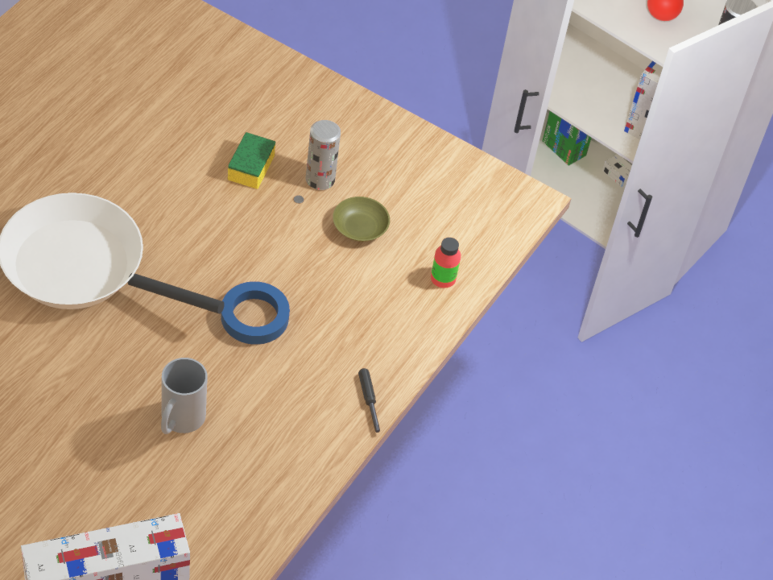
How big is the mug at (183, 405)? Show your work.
True size ~ 12.2 cm
Opposite edges: (183, 433), (185, 358)
Size in the image = sqrt((185 - 183)**2 + (433 - 358)**2) = 75 px
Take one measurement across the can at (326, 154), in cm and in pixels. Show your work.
True size ~ 5.3 cm
Opposite edges: (307, 153), (338, 156)
Size in the image = sqrt((338 - 307)**2 + (156 - 153)**2) = 31 px
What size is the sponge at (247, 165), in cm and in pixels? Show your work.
True size ~ 9.6 cm
Opposite edges: (239, 183), (262, 137)
Size in the image = sqrt((262 - 239)**2 + (183 - 137)**2) = 51 px
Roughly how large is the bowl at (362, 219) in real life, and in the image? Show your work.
True size ~ 9.9 cm
Opposite edges: (333, 219), (390, 219)
Size in the image = 390 - 333 = 57 px
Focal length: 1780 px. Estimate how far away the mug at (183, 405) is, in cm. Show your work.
Distance from the camera = focal length * true size / size in the image = 1780 * 12.2 / 75 = 289.5 cm
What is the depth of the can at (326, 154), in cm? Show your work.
Distance from the camera = focal length * true size / size in the image = 1780 * 5.3 / 31 = 304.3 cm
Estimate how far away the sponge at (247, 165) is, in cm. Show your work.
Distance from the camera = focal length * true size / size in the image = 1780 * 9.6 / 51 = 335.1 cm
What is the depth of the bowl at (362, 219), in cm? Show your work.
Distance from the camera = focal length * true size / size in the image = 1780 * 9.9 / 57 = 309.2 cm
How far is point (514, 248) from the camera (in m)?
3.13
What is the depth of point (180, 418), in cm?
279.2
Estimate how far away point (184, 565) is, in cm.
254.1
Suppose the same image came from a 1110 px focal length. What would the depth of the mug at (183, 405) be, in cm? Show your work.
Distance from the camera = focal length * true size / size in the image = 1110 * 12.2 / 75 = 180.6 cm
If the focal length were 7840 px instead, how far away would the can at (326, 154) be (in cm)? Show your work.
Distance from the camera = focal length * true size / size in the image = 7840 * 5.3 / 31 = 1340.4 cm
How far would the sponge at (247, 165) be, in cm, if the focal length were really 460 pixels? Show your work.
Distance from the camera = focal length * true size / size in the image = 460 * 9.6 / 51 = 86.6 cm
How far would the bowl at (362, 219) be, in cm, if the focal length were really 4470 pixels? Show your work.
Distance from the camera = focal length * true size / size in the image = 4470 * 9.9 / 57 = 776.4 cm
